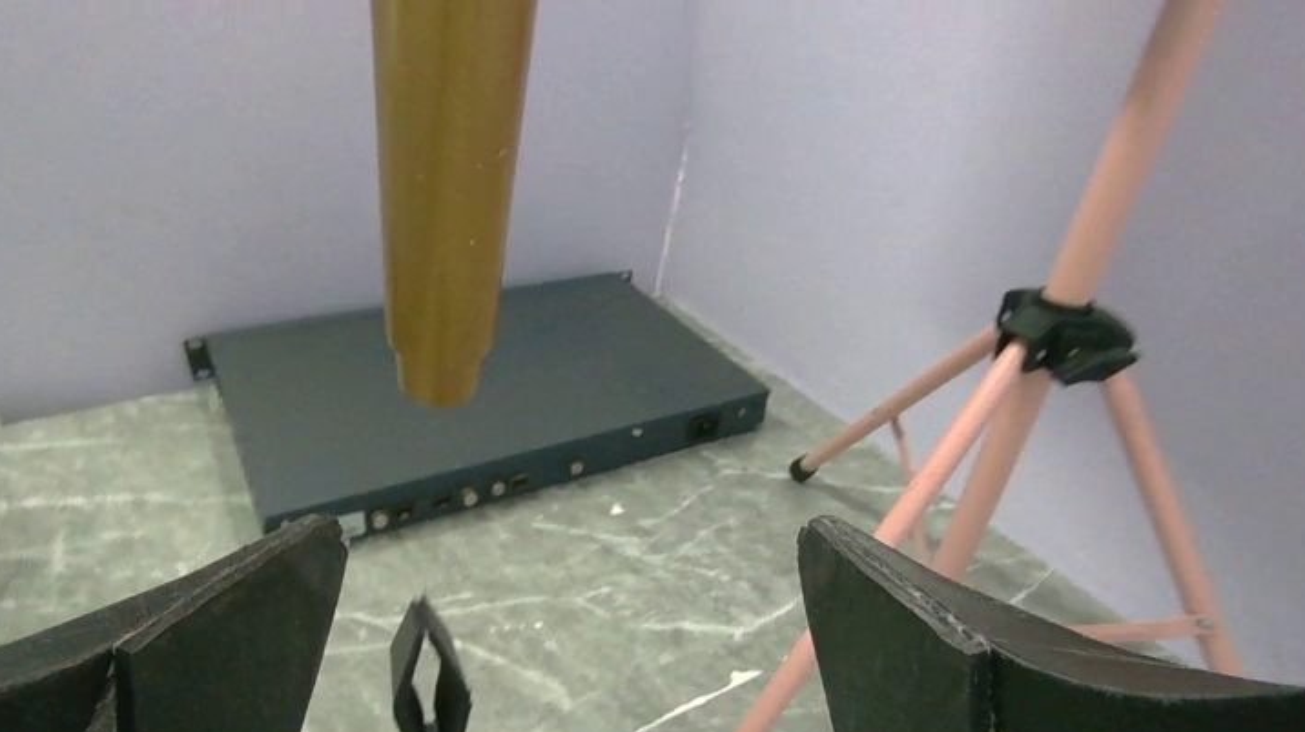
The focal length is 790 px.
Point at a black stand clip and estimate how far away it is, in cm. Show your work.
Pixel: (1078, 337)
Edges: (1054, 378), (1077, 307)
Size in pixels = sqrt((1077 - 1054)^2 + (378 - 307)^2) = 75 px
Physical size ≈ 3.4 cm
Distance = focal length * physical size / size in pixels = 790 * 3.4 / 75 = 35.8 cm
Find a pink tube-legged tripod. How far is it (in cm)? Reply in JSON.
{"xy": [1003, 408], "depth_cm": 38.8}
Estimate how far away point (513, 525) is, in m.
0.609
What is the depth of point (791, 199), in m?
0.788
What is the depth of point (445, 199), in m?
0.177
